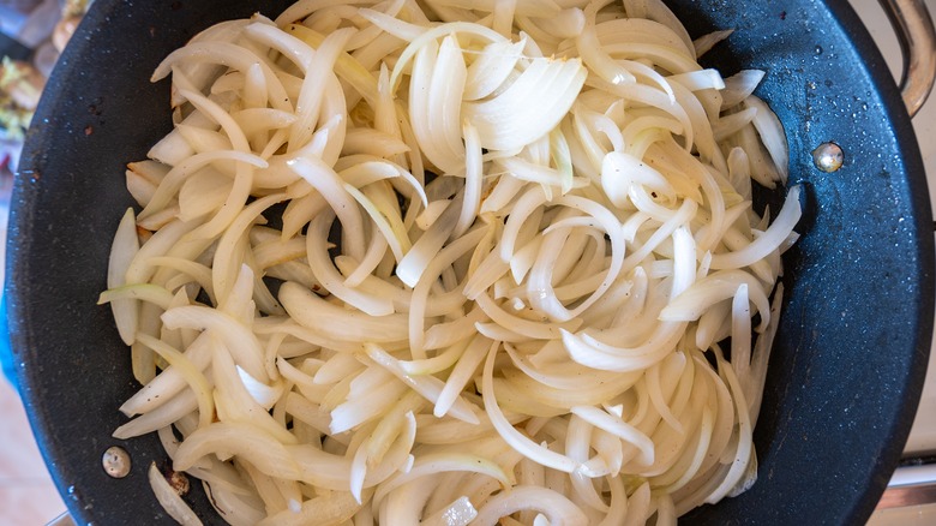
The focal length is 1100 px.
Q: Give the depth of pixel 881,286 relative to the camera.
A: Approximately 39.4 centimetres
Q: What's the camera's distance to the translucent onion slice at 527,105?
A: Approximately 40.0 centimetres
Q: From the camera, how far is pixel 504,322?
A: Approximately 40.2 centimetres
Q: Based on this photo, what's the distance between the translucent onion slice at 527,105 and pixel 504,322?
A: Approximately 7.9 centimetres
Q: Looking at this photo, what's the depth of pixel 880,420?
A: Approximately 38.7 centimetres
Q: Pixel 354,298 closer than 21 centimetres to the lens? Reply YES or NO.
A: NO
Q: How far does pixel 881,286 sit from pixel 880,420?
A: Approximately 4.8 centimetres
